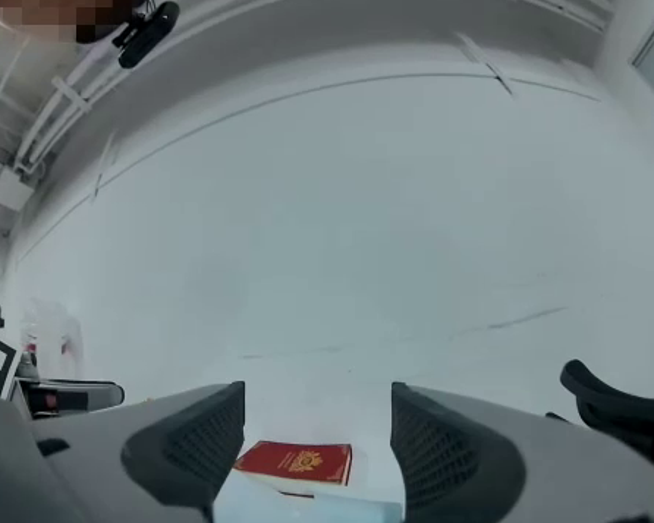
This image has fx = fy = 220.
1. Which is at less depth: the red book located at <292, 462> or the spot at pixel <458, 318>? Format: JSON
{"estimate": "red book located at <292, 462>"}
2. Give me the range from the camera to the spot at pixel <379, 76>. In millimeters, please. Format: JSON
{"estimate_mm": 847}
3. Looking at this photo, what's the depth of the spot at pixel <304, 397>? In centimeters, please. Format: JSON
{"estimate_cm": 55.1}
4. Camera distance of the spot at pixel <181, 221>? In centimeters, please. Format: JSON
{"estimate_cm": 79.7}
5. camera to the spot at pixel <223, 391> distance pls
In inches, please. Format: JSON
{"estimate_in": 2.9}
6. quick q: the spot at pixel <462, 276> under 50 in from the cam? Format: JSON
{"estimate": true}
